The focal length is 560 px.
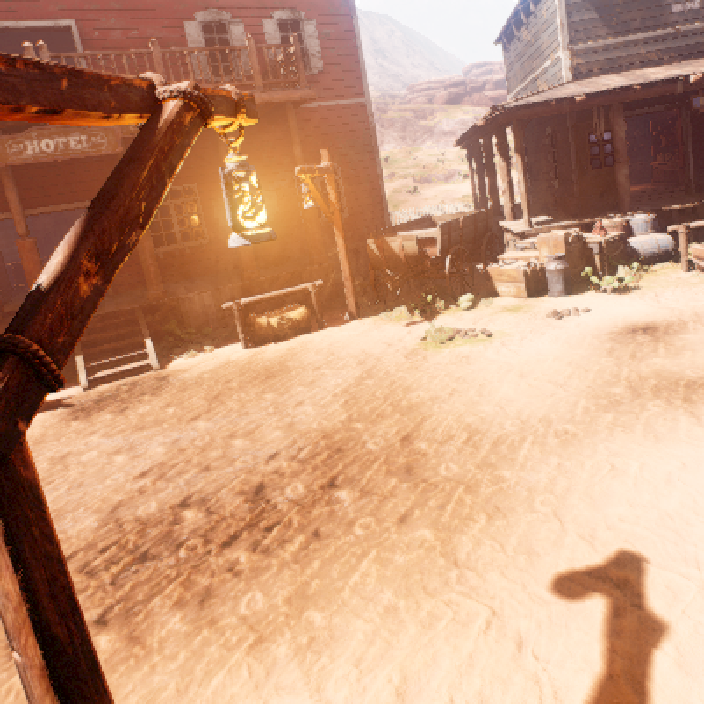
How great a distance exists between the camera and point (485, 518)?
4.25 metres

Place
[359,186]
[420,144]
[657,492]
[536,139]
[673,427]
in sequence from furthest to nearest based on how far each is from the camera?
[420,144], [536,139], [359,186], [673,427], [657,492]

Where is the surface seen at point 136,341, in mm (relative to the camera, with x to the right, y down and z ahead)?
(-4012, -260, 10863)

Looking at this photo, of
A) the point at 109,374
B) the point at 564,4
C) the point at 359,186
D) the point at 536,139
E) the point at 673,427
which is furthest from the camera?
the point at 536,139

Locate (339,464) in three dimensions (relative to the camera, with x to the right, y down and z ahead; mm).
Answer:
(-98, 1049, 5567)

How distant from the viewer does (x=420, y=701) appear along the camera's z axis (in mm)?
3007

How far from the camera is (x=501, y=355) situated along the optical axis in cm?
769

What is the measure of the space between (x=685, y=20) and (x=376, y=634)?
15367 millimetres

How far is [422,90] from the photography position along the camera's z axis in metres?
59.7

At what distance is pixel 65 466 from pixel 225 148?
298 inches

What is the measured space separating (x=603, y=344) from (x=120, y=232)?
6.89m

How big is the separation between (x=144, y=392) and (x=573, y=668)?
7672 mm

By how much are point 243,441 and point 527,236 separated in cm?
878

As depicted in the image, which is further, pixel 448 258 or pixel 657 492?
pixel 448 258

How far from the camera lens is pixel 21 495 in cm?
172

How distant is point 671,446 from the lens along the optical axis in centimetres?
470

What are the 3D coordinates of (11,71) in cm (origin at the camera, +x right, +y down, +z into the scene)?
(-101, -84, 166)

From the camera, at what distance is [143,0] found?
42.7 feet

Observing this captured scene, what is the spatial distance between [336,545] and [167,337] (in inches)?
342

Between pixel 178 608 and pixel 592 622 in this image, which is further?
pixel 178 608

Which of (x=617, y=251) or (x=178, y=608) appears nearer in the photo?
(x=178, y=608)

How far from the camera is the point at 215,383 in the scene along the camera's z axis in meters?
8.92

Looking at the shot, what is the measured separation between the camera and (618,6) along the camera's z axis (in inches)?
490
